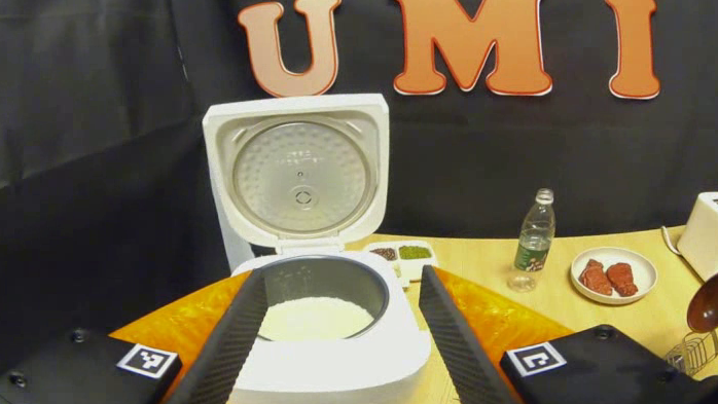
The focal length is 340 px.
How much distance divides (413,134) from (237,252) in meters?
0.879

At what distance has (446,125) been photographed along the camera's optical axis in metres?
0.714

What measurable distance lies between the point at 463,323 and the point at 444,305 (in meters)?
0.016

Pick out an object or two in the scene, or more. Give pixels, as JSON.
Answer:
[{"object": "chopstick holder", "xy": [691, 355]}]

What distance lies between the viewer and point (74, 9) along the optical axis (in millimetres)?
434

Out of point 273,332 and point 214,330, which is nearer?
point 214,330

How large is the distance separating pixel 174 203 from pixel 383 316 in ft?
2.616

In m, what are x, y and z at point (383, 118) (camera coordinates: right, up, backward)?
(0.031, 0.116, -0.394)

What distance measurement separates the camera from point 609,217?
634mm

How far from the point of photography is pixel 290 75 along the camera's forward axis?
0.813m

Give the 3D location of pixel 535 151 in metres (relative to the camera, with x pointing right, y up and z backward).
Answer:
(0.403, 0.113, -0.667)

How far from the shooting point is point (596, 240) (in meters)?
0.657

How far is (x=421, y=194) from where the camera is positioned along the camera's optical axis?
821 millimetres

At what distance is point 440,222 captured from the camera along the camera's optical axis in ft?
2.748

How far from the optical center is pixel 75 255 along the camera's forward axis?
544mm

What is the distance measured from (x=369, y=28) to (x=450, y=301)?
0.738 metres

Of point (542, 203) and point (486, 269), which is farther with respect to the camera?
point (486, 269)

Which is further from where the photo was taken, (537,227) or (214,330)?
(537,227)
